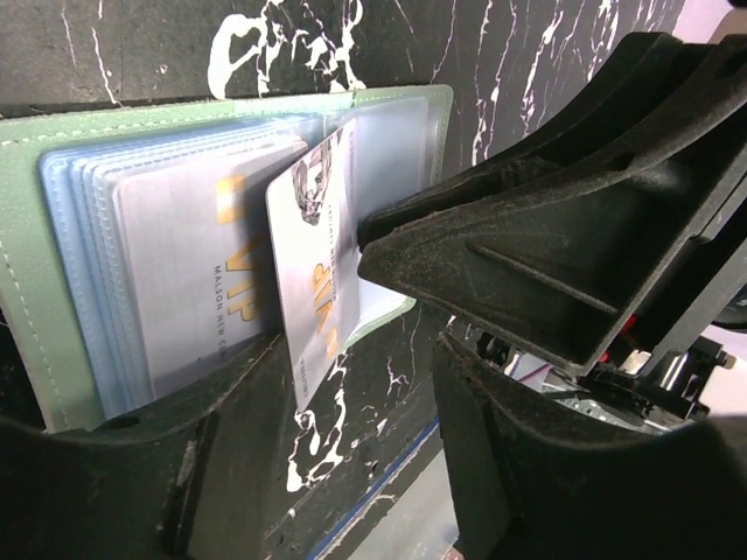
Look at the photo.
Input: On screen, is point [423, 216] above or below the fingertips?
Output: above
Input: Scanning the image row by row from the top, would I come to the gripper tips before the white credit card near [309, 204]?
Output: no
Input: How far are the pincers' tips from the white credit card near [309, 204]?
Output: 47 millimetres
